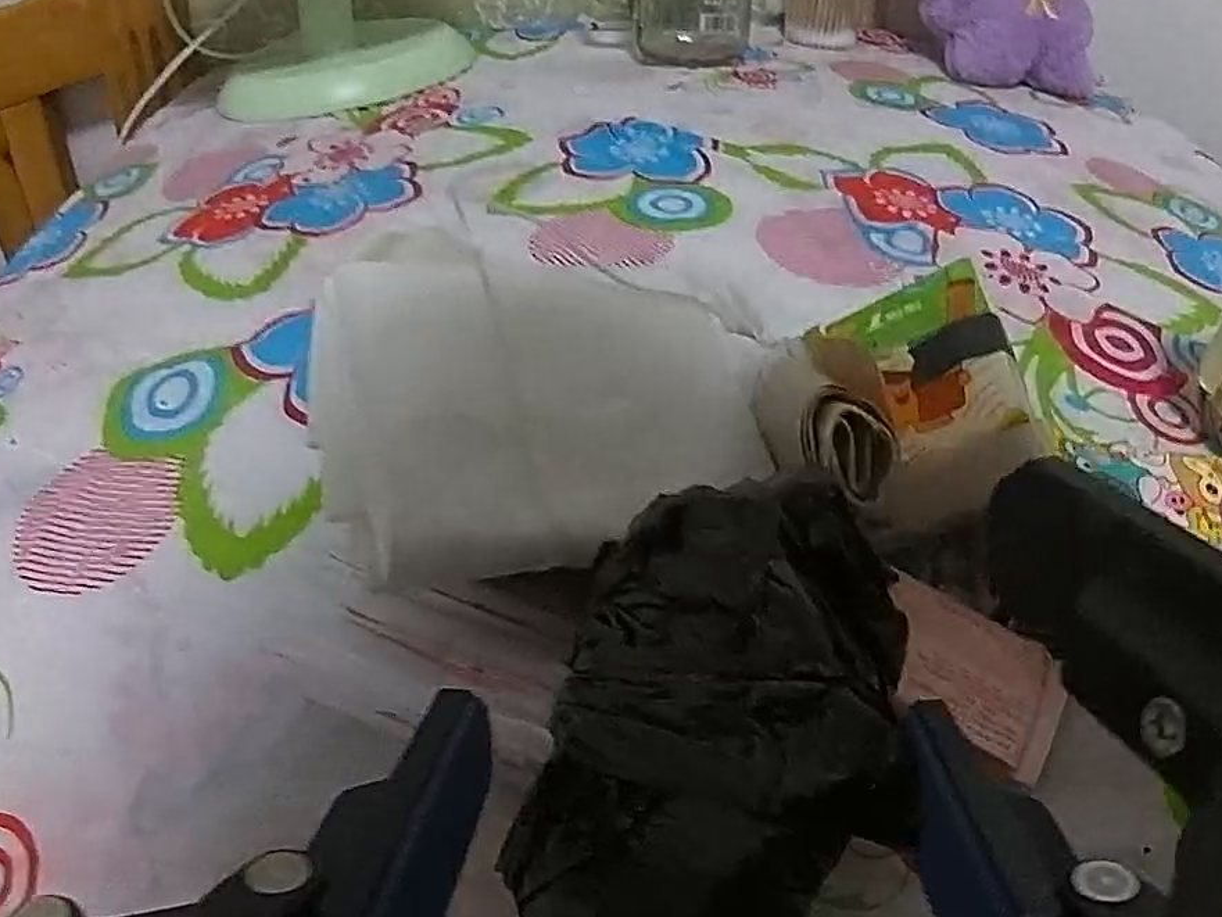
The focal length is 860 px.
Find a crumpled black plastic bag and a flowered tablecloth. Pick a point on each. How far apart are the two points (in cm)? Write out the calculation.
Crumpled black plastic bag: pixel (705, 767), depth: about 10.7 cm
Flowered tablecloth: pixel (119, 572), depth: about 18.4 cm
Offset in the image plane: about 14.9 cm
Depth offset = 18.4 - 10.7 = 7.7 cm
Straight-line distance = sqrt(offset in the image plane^2 + depth offset^2) = sqrt(14.9^2 + 7.7^2) = 16.8 cm
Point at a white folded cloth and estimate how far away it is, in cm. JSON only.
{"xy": [509, 422], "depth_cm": 14.7}
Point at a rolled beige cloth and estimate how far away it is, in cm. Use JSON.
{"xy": [837, 429], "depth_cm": 15.7}
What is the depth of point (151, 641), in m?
0.170
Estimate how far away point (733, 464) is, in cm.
16.3
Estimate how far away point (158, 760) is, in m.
0.148
